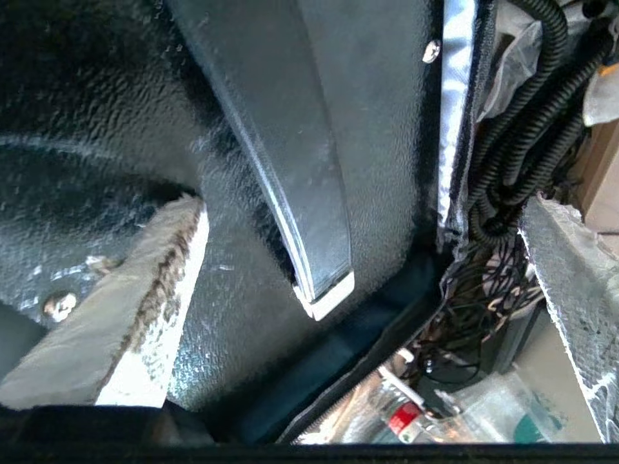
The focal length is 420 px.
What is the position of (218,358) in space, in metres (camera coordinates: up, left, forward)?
(-0.056, 0.040, 0.184)

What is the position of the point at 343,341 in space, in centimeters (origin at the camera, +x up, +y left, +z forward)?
(-6.4, -2.0, 24.2)

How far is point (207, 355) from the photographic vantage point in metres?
0.178

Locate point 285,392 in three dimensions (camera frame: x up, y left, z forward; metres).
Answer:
(-0.088, 0.013, 0.229)

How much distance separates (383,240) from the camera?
23.1 centimetres

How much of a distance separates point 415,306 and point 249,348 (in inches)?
4.35

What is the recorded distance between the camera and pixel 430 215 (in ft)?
0.817

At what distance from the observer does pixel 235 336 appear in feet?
0.609

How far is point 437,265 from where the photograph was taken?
0.864 ft

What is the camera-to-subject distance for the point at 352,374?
0.235 meters

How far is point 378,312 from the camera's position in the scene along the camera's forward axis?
25.0 centimetres

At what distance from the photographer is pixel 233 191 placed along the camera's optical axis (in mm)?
146

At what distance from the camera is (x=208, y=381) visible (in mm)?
187
